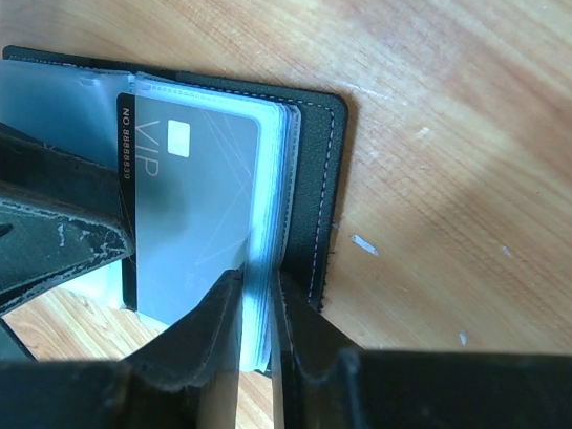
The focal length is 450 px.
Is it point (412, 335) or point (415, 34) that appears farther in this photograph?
point (412, 335)

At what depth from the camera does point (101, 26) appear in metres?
0.16

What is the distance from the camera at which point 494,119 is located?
0.11m

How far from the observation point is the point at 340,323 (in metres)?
0.15

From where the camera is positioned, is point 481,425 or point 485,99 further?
point 485,99

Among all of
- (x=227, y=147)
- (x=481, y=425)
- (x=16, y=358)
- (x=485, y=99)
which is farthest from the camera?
(x=16, y=358)

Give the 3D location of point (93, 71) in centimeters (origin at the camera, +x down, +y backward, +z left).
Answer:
(-5.1, -15.6, 6.8)

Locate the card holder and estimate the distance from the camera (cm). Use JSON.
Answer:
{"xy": [323, 187], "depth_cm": 13.1}

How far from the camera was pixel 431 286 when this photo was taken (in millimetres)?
130

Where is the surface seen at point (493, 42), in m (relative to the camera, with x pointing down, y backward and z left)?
(-0.039, -0.106, -0.047)

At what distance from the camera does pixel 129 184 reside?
6.15 inches

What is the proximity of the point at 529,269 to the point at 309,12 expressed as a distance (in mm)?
88

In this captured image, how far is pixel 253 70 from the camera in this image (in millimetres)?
137

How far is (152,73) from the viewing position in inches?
6.09

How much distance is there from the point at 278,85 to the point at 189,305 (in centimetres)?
8.4

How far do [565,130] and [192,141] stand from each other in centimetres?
9.8

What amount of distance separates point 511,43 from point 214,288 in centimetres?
9.2

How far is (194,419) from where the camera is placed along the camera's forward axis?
0.167 feet
